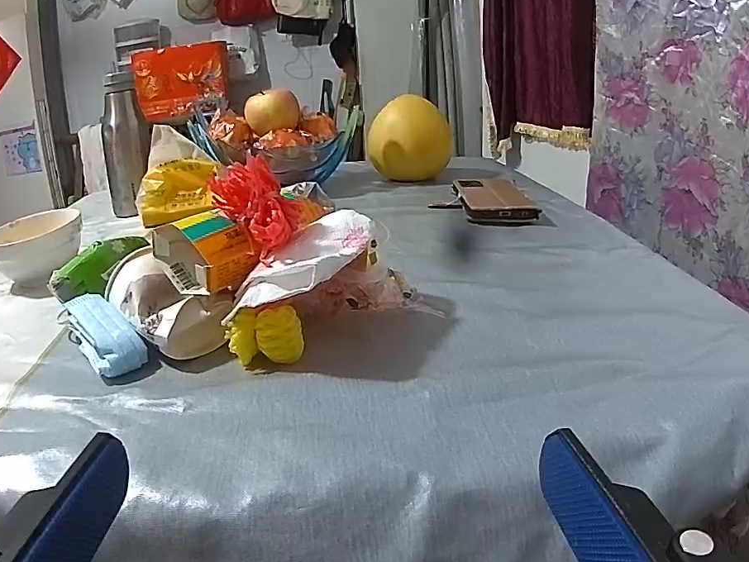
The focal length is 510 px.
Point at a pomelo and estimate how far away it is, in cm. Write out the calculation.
Position in the image: (409, 140)
Opposite edges: (379, 111), (440, 173)
Size in the image = √((440 − 379)² + (173 − 111)²) = 87 px
Real size ≈ 13.0 cm
Distance from the camera = focal length × real size ÷ size in the image = 510 × 13.0 ÷ 87 = 76.2 cm
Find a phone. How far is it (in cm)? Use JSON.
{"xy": [500, 207], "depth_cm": 53.8}
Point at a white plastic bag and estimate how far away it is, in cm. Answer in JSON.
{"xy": [314, 260], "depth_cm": 29.2}
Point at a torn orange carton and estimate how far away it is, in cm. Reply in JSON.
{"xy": [211, 244], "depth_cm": 31.4}
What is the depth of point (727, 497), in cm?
19.0
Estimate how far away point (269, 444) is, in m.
0.250
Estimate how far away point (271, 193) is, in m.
0.319
